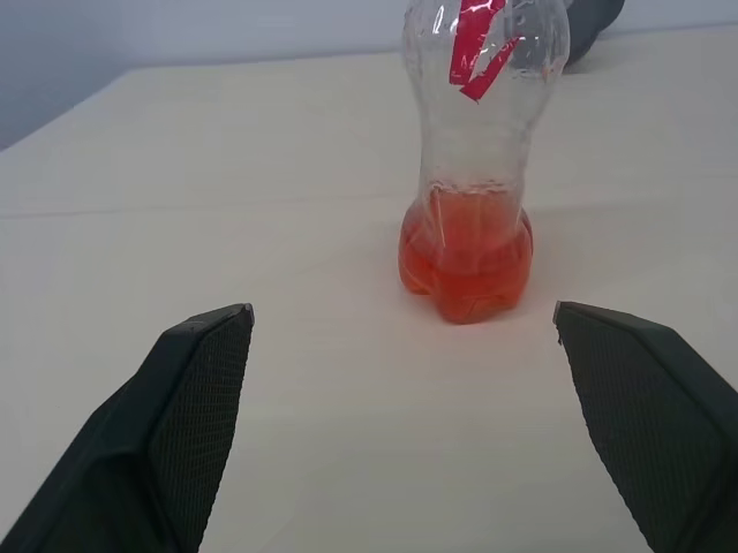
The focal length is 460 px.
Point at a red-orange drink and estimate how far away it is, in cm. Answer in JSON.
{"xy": [482, 247], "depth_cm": 19.1}
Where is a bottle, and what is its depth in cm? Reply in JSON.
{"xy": [486, 60], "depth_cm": 14.1}
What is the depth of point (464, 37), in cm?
13.9
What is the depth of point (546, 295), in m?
0.206
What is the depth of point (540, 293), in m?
0.208
